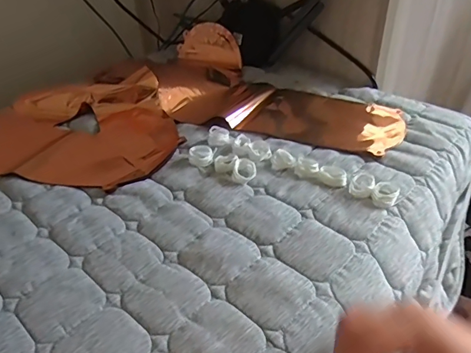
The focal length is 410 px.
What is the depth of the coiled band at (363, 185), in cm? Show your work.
Opposite edges: (348, 185), (375, 185)
True span ≈ 3.0 cm
Span in the image = 375 − 348 = 27 px
Depth = focal length × true span ÷ span in the image = 410 × 3.0 ÷ 27 = 45.6 cm
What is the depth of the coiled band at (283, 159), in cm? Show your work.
Opposite edges: (270, 160), (296, 160)
True span ≈ 3.1 cm
Span in the image = 296 − 270 = 26 px
Depth = focal length × true span ÷ span in the image = 410 × 3.1 ÷ 26 = 48.9 cm
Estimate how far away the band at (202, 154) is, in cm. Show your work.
Opposite edges: (188, 151), (216, 151)
True span ≈ 3.5 cm
Span in the image = 216 − 188 = 28 px
Depth = focal length × true span ÷ span in the image = 410 × 3.5 ÷ 28 = 51.2 cm
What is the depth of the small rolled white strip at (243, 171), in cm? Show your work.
Opposite edges: (243, 158), (243, 184)
True span ≈ 3.1 cm
Span in the image = 184 − 158 = 26 px
Depth = focal length × true span ÷ span in the image = 410 × 3.1 ÷ 26 = 48.9 cm
